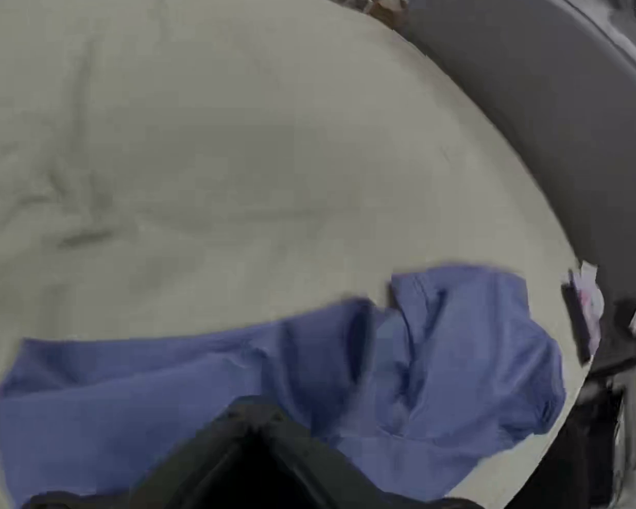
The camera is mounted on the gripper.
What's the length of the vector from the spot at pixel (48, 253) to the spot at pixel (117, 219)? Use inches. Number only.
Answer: 2.1
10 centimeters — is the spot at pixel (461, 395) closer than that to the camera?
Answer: no
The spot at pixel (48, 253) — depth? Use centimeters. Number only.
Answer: 12.9
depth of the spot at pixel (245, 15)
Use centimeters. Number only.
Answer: 44.4
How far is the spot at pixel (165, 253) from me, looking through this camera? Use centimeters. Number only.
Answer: 16.8
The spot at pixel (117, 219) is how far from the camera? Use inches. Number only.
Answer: 6.4
